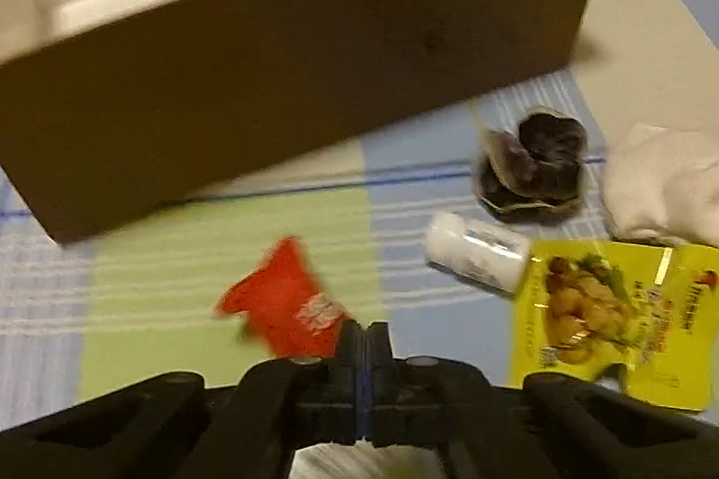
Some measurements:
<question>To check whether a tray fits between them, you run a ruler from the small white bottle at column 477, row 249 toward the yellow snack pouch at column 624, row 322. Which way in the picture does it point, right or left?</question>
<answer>right</answer>
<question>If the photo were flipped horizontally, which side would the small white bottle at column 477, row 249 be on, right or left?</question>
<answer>left</answer>
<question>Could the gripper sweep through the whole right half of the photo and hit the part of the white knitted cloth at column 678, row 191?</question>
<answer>yes</answer>
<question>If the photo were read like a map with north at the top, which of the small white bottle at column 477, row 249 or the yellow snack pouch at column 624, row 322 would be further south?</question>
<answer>the yellow snack pouch</answer>
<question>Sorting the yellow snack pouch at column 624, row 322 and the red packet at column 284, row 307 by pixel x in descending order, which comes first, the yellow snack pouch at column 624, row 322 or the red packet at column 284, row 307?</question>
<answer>the yellow snack pouch</answer>
